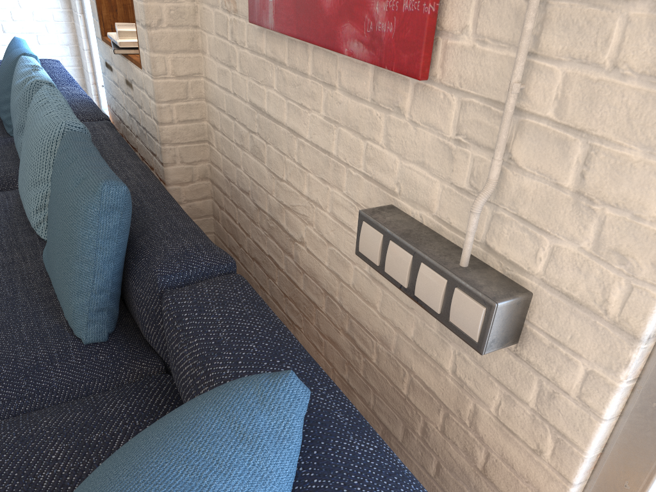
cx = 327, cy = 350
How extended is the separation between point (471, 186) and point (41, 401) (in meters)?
1.08

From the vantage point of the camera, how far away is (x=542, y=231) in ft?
2.77

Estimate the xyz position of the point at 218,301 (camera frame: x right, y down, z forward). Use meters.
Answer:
(-0.24, -0.11, 1.23)

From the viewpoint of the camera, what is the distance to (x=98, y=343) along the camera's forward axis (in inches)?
57.1

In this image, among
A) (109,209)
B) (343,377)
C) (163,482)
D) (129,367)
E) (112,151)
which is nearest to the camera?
(163,482)

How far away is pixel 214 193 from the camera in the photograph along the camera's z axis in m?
2.16

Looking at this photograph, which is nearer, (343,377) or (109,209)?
(109,209)

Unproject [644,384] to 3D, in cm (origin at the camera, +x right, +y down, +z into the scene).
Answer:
(45, 5, 80)

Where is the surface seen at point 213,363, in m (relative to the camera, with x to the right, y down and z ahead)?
(-0.22, 0.03, 1.09)

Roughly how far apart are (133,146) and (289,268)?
3.91 ft

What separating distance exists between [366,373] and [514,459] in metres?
0.51

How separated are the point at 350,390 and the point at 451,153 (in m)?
0.76

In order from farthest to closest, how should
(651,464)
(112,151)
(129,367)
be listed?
(112,151)
(129,367)
(651,464)

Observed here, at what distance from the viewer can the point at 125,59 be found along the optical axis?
7.05ft

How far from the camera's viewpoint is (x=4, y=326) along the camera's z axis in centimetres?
147

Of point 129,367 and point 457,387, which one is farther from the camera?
point 129,367

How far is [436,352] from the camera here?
3.80ft

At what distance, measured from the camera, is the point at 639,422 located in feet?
2.69

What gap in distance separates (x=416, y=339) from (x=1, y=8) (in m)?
4.12

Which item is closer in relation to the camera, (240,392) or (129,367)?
(240,392)

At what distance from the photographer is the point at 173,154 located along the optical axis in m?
2.05

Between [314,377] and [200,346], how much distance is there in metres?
0.26

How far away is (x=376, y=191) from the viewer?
3.94 ft
